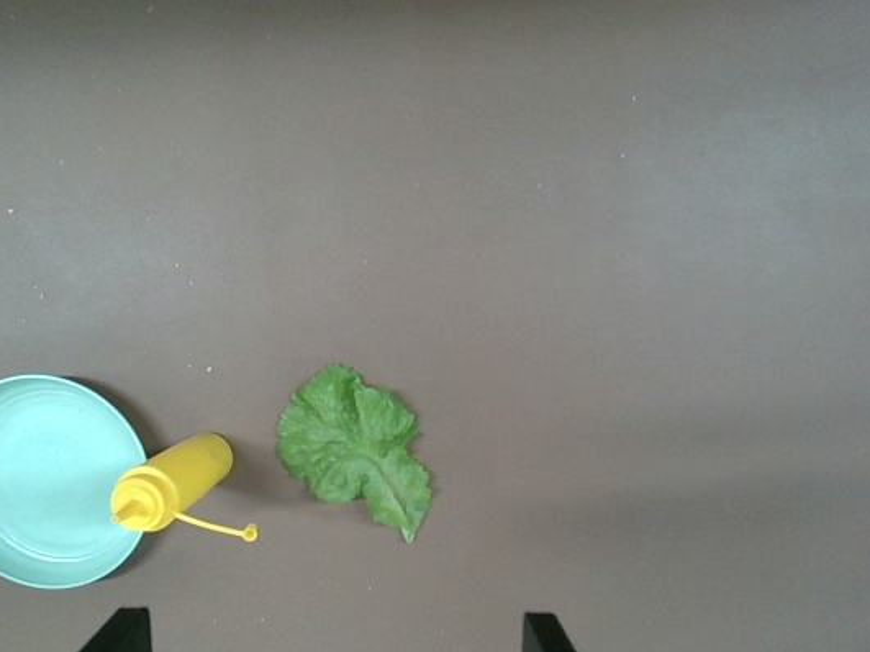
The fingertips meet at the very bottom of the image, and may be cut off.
end effector lateral offset to the yellow squeeze bottle at (153, 495)	0.14 m to the left
fingers to the leaf at (344, 430) forward along the gripper's pointing direction	0.39 m
